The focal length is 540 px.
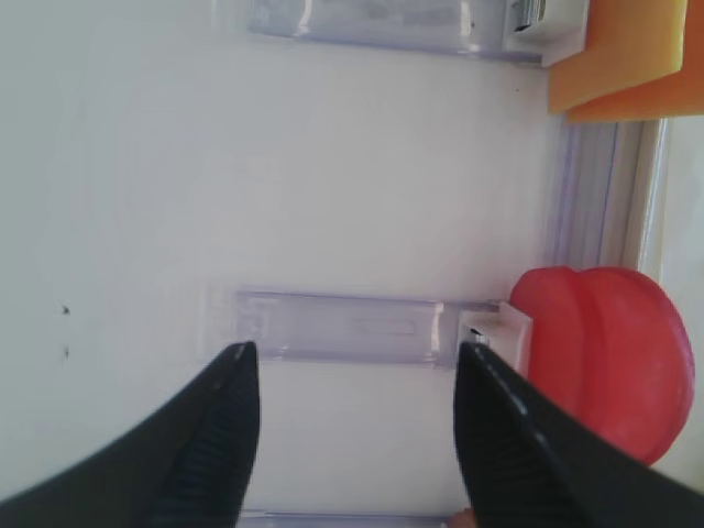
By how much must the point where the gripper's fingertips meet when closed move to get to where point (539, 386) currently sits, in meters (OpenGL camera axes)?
(0.073, -0.031, -0.095)

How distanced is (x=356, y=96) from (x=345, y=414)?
0.156m

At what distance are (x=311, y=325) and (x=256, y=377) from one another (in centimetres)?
15.0

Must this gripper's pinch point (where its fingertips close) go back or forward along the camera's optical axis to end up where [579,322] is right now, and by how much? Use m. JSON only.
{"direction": "forward", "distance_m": 0.074}

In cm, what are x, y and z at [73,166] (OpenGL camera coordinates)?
(-12.7, 3.3, -24.6)

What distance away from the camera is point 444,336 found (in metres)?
0.270

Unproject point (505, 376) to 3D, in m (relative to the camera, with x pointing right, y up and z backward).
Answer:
(0.028, -0.025, -0.098)

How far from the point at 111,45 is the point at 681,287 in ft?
0.977

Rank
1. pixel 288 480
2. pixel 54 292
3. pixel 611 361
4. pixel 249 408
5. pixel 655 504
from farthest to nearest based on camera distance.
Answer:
pixel 288 480 → pixel 54 292 → pixel 611 361 → pixel 249 408 → pixel 655 504

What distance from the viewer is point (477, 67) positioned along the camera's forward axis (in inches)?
10.09

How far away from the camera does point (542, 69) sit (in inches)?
10.15

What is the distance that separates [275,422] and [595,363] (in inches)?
6.08

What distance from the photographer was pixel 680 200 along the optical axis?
270 millimetres

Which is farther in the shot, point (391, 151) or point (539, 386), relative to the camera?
point (391, 151)

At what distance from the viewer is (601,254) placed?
0.271 m

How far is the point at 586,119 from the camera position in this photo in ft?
0.799

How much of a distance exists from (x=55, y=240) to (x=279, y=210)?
0.103 meters

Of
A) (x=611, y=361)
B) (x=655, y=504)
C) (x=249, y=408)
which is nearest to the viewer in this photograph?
(x=655, y=504)

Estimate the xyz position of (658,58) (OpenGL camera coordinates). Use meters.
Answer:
(0.102, 0.061, -0.183)

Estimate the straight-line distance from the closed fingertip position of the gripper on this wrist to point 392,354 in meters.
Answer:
0.152

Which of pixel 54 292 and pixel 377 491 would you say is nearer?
pixel 54 292

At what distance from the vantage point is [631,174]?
0.873 feet

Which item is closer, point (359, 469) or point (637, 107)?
point (637, 107)

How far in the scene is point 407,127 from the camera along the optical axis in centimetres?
25.7

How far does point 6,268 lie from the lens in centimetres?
24.8

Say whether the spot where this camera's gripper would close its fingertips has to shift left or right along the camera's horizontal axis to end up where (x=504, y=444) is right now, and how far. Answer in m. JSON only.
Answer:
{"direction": "right", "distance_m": 0.023}
